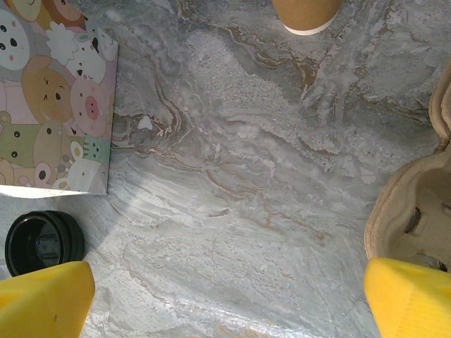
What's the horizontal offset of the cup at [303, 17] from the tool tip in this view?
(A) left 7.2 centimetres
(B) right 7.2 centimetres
(B) right 7.2 centimetres
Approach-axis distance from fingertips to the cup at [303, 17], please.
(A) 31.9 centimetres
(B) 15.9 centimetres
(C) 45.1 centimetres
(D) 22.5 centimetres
(D) 22.5 centimetres
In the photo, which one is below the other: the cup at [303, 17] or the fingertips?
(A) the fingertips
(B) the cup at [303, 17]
(A) the fingertips
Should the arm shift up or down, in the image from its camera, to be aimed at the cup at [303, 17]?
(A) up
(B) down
(A) up
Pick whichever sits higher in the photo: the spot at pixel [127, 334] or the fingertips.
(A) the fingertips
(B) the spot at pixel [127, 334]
(A) the fingertips
